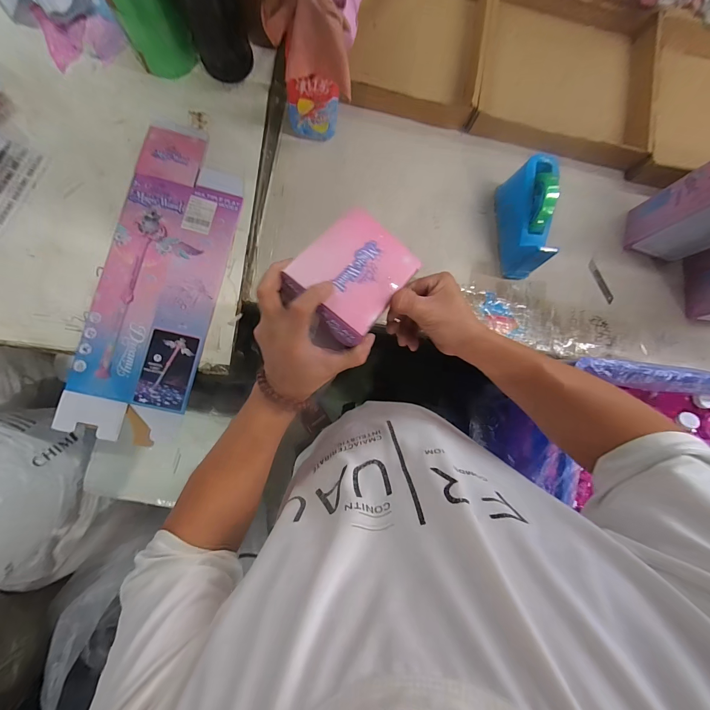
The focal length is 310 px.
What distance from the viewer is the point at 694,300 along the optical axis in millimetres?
672

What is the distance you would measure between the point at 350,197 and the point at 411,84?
0.31 meters

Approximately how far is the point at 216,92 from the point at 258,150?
0.15m

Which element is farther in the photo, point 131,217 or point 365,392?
point 365,392

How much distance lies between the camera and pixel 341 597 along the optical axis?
18.9cm

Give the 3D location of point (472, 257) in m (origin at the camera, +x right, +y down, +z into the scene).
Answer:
(0.242, -0.200, 0.647)

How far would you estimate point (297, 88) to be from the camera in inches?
21.11

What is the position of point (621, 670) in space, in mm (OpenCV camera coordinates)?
(112, 132, 132)

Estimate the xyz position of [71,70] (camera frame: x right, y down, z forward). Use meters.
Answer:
(-0.537, -0.539, 0.596)

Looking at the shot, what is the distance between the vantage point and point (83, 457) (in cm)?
73.3

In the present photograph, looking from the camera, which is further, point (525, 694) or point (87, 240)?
point (87, 240)

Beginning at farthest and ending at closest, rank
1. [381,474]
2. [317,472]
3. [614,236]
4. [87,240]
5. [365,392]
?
[365,392] → [614,236] → [87,240] → [317,472] → [381,474]

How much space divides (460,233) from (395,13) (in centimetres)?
50.1

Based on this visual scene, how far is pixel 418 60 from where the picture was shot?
0.69 meters

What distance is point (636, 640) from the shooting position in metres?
0.14

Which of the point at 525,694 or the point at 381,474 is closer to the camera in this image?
the point at 525,694

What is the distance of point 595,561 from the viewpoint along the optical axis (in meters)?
0.18

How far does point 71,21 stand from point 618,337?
1.28m

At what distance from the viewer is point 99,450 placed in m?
0.72

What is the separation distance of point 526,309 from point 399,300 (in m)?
0.48

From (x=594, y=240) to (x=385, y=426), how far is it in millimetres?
678

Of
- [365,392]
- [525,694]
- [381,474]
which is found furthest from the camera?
[365,392]

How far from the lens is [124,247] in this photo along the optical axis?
0.57 m
